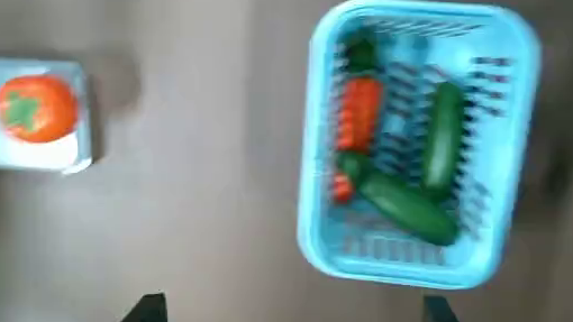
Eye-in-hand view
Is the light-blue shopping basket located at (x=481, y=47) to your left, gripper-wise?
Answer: no
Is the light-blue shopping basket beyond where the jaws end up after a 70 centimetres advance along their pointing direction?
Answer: no
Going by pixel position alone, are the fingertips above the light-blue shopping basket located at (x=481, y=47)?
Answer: No.
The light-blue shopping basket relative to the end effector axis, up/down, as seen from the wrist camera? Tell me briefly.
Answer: Roughly 12.8 centimetres up.
